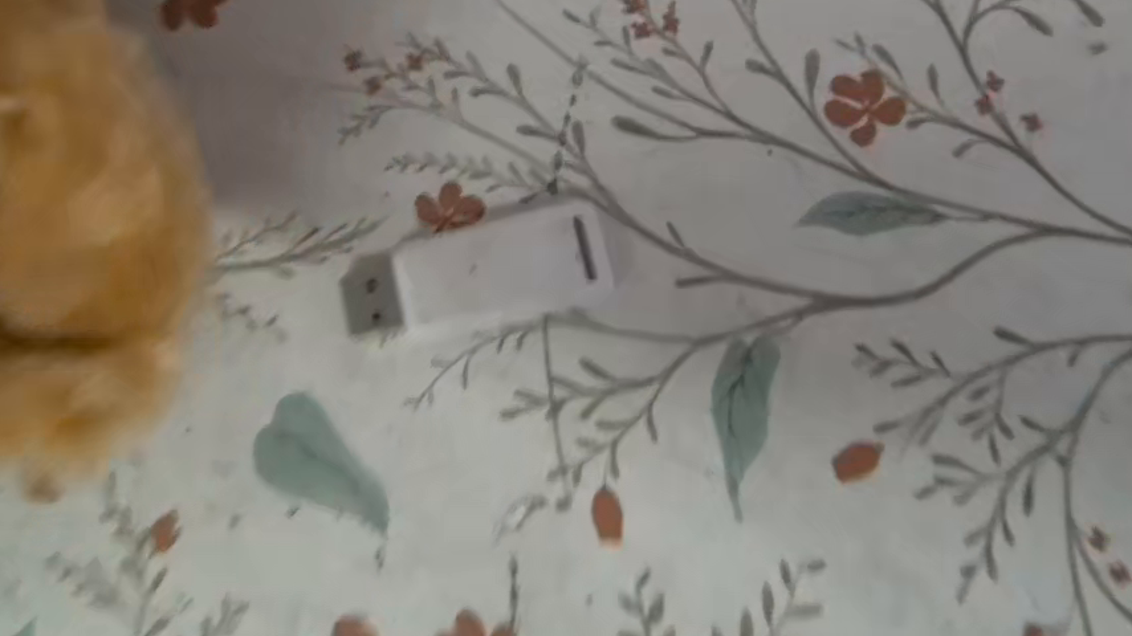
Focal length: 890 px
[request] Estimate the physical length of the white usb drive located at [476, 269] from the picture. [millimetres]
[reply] Approximately 57 mm
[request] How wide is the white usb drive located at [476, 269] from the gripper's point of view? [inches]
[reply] Approximately 0.8 in
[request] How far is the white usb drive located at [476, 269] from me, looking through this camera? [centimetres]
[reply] Approximately 17.9 cm
